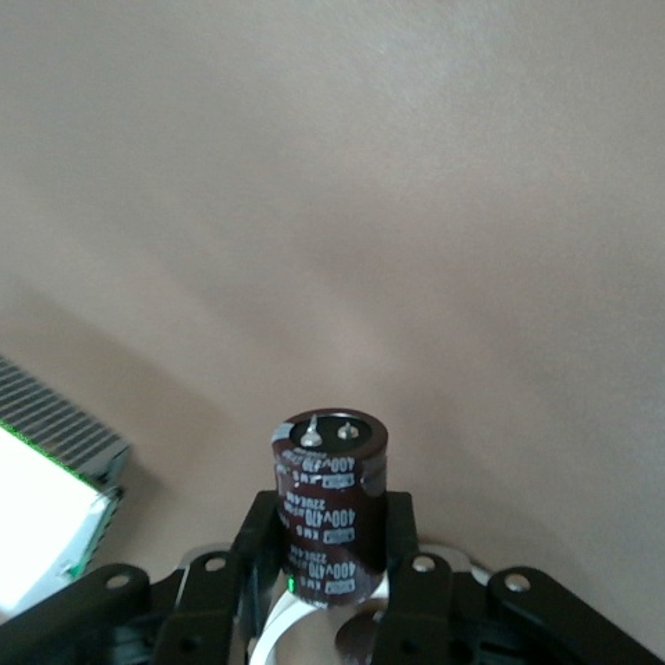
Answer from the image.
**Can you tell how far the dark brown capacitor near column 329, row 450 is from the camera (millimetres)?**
133 millimeters or so.

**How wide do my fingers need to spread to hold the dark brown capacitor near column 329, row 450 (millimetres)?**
I'd estimate 28 millimeters.

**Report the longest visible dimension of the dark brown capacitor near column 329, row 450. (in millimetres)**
51 millimeters end to end.

